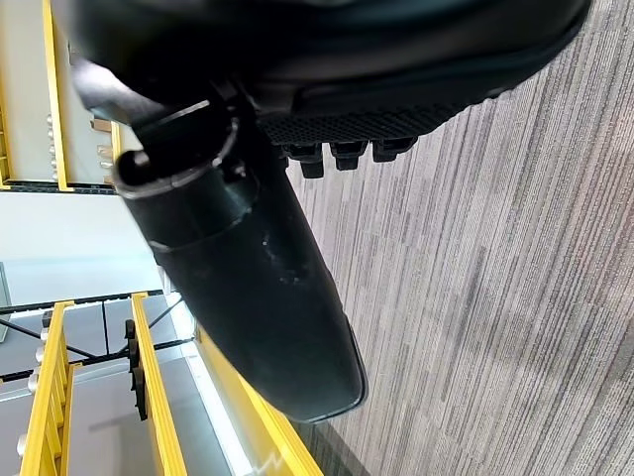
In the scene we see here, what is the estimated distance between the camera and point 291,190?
0.075 meters

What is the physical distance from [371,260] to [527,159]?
1.619 feet

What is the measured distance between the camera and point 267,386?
0.085 metres

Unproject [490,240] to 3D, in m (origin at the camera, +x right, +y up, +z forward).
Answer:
(0.382, 0.016, 0.659)

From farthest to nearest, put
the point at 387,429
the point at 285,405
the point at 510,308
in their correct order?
the point at 387,429 → the point at 510,308 → the point at 285,405

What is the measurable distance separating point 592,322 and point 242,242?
2.233 ft

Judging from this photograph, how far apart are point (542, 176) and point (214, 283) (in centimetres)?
69.5

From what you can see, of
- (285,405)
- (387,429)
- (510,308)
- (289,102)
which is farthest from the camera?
(387,429)

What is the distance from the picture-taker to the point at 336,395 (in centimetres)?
8.9

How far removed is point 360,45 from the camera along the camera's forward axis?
5.2 cm

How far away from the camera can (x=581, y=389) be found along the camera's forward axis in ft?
1.735

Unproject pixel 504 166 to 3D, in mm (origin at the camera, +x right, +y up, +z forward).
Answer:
(394, 171, 631)

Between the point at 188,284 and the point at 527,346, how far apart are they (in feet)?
2.385

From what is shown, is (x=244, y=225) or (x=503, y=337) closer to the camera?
(x=244, y=225)

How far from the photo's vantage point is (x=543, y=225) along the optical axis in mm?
576

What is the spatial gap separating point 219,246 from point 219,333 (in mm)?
25

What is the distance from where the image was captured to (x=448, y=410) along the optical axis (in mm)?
756

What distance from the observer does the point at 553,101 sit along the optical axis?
1.825ft

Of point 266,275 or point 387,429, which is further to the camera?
point 387,429

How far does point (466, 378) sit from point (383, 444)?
1.362ft

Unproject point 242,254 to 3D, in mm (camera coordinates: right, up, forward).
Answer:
(-17, -2, 67)

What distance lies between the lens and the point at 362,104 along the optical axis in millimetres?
66

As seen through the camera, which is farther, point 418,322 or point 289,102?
point 418,322
